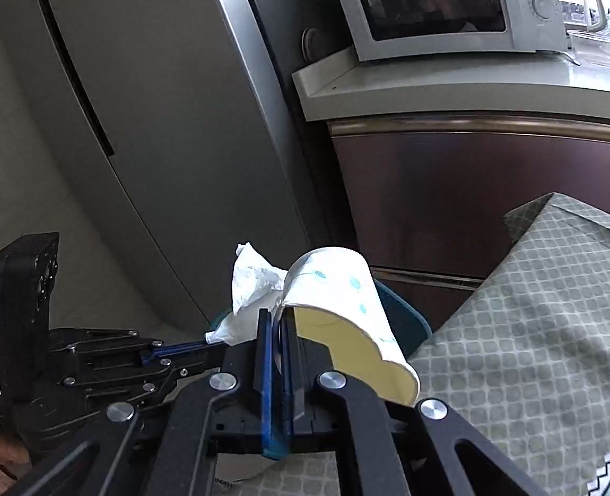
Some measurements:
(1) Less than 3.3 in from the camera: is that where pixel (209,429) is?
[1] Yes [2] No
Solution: 1
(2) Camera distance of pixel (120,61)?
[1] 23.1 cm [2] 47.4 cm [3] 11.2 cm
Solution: 2
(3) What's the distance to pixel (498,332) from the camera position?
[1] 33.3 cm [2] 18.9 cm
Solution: 2
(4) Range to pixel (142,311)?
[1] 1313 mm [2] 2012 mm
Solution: 1
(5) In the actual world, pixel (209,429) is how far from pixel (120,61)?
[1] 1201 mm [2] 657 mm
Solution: 2
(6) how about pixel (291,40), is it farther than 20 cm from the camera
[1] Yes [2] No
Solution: 1
